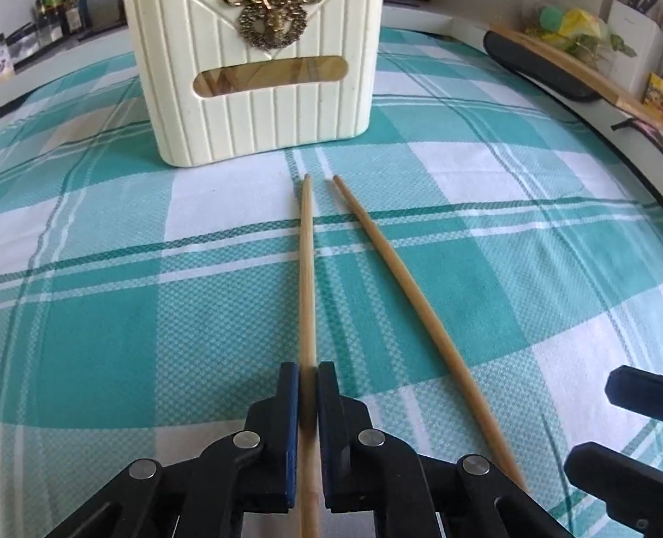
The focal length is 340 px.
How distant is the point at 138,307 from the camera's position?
13.9 cm

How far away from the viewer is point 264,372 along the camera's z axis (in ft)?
0.413

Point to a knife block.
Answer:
(633, 30)

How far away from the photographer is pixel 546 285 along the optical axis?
16.7 cm

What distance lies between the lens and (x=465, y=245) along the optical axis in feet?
0.589

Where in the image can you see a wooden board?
(567,59)

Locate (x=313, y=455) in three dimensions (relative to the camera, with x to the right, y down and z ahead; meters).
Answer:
(-0.005, 0.065, 0.105)

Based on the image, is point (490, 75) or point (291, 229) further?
point (490, 75)

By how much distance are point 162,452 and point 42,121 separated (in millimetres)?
456

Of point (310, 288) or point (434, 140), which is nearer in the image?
point (310, 288)

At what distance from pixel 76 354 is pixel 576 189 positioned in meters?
0.380

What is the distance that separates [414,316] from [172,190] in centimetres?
16.2

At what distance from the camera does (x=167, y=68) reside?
0.150m

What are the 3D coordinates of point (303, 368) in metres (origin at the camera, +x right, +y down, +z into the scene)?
(-0.010, 0.037, 0.122)

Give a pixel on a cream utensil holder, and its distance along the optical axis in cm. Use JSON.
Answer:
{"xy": [251, 73], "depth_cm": 17.4}

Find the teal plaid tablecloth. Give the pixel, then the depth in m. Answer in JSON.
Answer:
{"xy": [88, 308], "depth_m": 0.135}

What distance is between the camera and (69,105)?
31.3 centimetres

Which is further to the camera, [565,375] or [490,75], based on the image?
[490,75]

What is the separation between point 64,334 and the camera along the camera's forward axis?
12.5cm

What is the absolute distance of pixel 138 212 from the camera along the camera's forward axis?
179 millimetres
